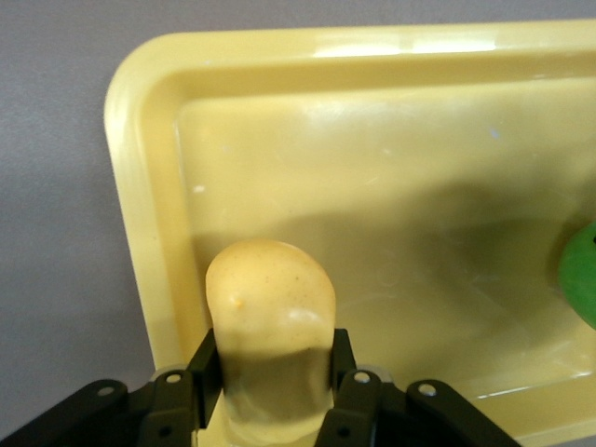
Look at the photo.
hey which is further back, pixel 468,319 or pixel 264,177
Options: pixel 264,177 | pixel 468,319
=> pixel 468,319
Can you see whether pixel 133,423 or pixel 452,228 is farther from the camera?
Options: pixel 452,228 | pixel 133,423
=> pixel 452,228
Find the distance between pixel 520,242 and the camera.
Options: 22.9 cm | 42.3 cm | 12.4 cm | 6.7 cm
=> 22.9 cm
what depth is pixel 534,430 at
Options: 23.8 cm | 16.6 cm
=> 23.8 cm
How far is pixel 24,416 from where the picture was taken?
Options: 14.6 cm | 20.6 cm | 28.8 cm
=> 20.6 cm
